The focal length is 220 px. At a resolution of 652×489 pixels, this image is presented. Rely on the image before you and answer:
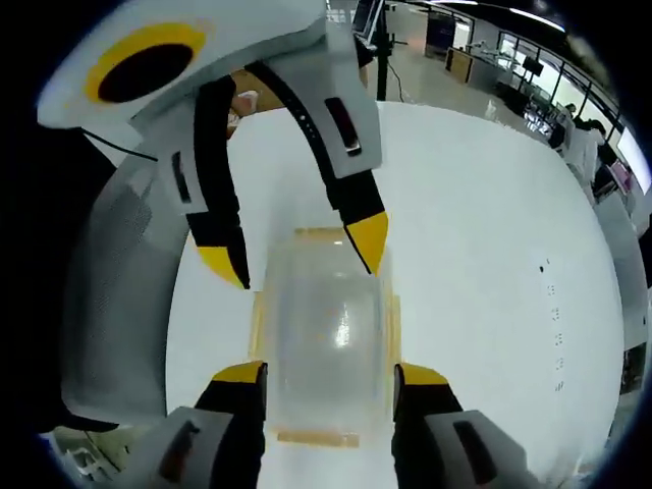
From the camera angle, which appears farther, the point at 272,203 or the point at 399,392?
the point at 272,203

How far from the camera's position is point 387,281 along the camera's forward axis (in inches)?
9.69

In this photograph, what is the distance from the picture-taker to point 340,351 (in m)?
0.22

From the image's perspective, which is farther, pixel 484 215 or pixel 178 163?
pixel 484 215

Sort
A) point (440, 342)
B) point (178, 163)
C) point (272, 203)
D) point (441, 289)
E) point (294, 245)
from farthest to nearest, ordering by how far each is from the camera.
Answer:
1. point (272, 203)
2. point (294, 245)
3. point (441, 289)
4. point (440, 342)
5. point (178, 163)

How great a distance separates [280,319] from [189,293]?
0.469 ft

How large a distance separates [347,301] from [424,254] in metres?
0.12

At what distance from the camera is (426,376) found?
0.255ft

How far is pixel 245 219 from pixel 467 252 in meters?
0.33

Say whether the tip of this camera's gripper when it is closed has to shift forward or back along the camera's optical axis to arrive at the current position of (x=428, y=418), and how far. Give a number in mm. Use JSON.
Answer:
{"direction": "back", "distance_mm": 80}

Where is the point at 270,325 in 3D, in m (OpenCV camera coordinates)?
(-0.065, 0.077, 0.233)

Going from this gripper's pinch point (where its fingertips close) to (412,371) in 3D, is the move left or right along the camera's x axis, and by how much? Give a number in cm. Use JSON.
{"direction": "right", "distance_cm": 2.8}

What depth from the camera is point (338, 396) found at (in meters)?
0.20

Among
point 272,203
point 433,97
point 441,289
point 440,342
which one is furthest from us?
point 433,97

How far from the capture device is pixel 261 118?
0.45 metres

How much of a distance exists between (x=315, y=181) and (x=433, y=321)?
262 millimetres

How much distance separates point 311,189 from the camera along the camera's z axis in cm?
31.5

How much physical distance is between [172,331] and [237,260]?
0.22m

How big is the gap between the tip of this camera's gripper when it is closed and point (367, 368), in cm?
10.5

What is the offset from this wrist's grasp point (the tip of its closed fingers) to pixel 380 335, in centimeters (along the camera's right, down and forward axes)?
(4.8, 2.9, 9.3)

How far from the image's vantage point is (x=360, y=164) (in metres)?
0.08

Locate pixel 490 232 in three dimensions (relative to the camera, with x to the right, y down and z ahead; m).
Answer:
(0.257, -0.042, 0.264)

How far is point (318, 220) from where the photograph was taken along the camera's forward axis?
0.29 metres

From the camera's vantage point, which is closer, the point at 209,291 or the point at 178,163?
the point at 178,163

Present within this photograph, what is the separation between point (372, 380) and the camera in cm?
20.0

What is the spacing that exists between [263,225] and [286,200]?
5.4 centimetres

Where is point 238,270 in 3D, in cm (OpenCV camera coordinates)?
(-5.4, 0.7, 12.4)
